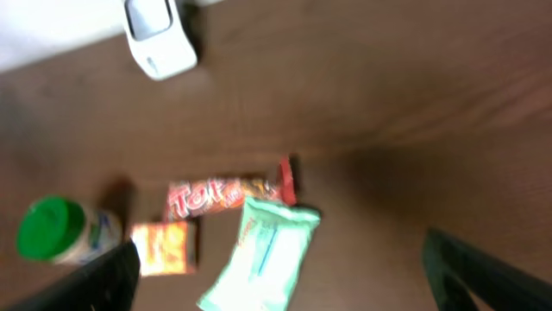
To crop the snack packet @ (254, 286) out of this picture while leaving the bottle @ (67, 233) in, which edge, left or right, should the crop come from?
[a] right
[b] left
a

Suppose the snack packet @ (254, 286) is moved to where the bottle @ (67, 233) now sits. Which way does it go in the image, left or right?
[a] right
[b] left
b

